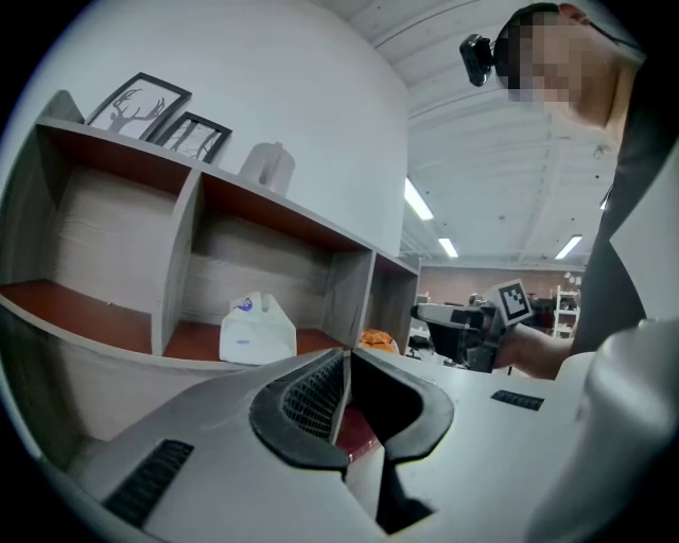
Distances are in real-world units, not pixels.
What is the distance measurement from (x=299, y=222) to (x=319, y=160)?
0.249 m

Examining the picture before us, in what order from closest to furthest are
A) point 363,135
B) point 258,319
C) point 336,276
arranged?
point 258,319
point 336,276
point 363,135

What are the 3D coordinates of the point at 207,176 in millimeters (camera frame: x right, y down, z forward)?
(-151, -106, 132)

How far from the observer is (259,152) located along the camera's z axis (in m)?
0.195

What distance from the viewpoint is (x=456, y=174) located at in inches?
64.78

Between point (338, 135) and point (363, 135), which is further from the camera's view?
point (363, 135)

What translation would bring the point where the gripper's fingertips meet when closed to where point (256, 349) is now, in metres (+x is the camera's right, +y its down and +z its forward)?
(-0.111, 0.041, 0.056)

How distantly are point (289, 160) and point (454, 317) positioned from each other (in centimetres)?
36.2

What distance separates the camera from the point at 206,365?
13.3 cm

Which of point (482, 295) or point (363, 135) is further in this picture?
point (363, 135)

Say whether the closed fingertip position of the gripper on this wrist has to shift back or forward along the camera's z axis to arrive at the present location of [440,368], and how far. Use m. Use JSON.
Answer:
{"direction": "back", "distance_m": 0.045}

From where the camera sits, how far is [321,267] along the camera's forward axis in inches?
15.73

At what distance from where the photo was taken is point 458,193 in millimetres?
1952

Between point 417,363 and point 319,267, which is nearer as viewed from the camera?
point 417,363

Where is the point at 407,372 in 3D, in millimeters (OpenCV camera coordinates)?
(32, 50, 68)

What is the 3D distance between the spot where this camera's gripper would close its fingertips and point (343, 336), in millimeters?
235

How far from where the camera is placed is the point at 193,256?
21.5 cm

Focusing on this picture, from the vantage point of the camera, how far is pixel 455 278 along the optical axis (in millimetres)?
3836

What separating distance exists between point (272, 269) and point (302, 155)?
11.27 inches

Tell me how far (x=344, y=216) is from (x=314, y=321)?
29.5 centimetres

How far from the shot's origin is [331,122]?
38.3 cm

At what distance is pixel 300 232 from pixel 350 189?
0.823 feet

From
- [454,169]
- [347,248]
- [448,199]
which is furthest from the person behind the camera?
[448,199]

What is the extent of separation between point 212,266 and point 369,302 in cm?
45.8

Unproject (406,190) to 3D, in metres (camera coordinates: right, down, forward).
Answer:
(0.742, -0.933, 1.671)

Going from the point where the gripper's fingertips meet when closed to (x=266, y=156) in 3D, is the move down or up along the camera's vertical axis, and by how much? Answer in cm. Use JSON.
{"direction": "up", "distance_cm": 22.3}

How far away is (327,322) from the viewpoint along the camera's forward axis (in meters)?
0.374
